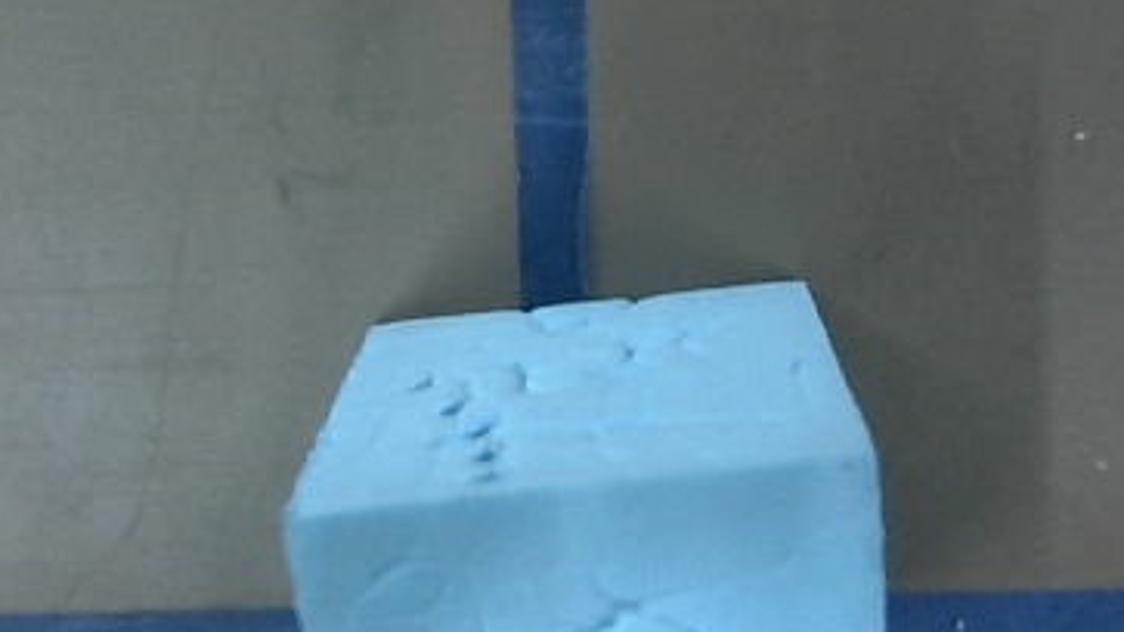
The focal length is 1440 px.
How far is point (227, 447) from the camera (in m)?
0.20
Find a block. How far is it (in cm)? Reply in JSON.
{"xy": [583, 528], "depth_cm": 14.2}
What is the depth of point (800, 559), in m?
0.14
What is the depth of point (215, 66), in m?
0.19
